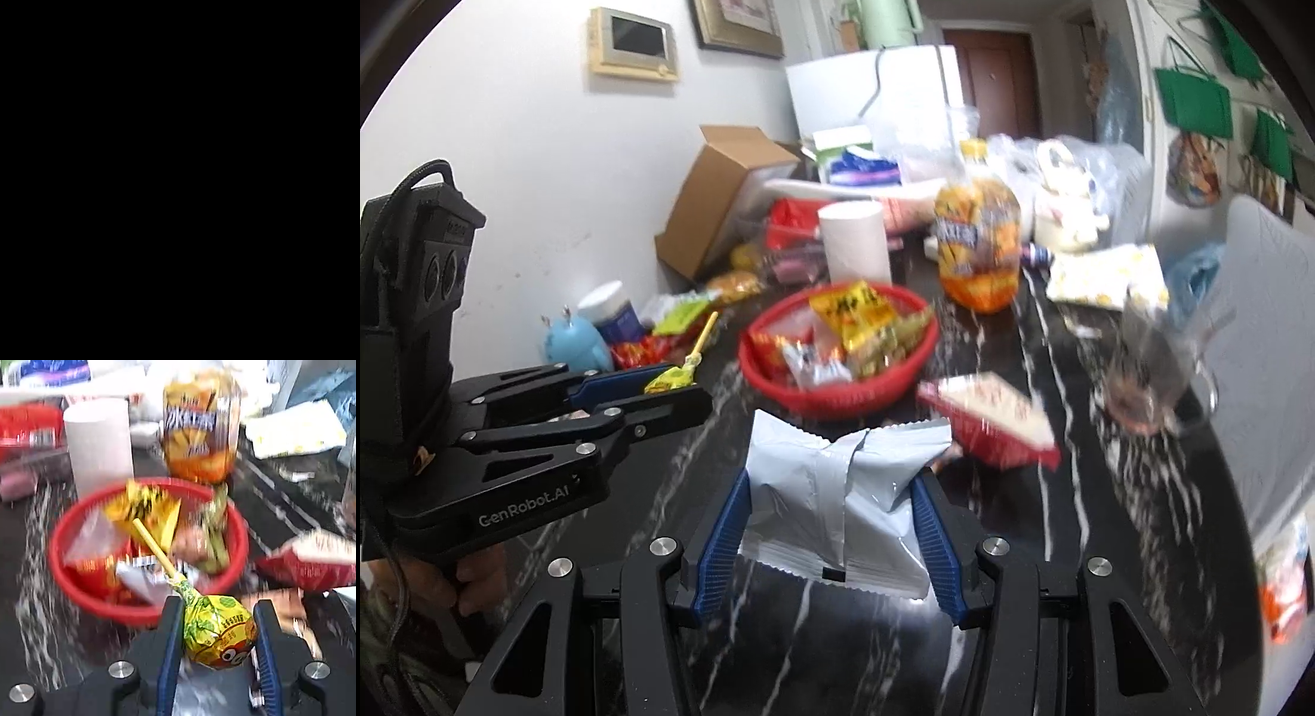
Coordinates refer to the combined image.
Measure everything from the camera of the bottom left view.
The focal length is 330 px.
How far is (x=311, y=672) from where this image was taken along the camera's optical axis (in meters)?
0.074

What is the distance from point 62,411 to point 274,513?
1.154 ft

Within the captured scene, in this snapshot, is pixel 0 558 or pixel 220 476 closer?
pixel 0 558

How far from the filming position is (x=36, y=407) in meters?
0.451

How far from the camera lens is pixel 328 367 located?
1.810 m

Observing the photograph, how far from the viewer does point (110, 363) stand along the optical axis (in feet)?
2.057

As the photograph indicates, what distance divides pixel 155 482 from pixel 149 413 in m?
0.281

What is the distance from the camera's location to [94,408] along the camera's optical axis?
348 millimetres

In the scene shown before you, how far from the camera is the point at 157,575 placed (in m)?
0.256

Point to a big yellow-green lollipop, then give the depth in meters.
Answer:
(217, 630), 0.104 meters

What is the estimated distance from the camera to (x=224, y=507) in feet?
1.011

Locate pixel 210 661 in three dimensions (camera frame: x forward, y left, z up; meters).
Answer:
(0.106, -0.010, -0.042)

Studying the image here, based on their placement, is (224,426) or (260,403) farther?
(260,403)

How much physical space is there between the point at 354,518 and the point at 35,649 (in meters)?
0.384

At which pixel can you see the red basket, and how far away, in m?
(89, 588), 0.252 m

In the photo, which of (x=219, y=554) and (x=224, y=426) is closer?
(x=219, y=554)

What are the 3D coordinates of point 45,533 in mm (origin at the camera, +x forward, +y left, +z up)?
(384, 164, 4)

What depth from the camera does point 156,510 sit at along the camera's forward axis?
31.3cm

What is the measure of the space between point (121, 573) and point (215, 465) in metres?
0.235
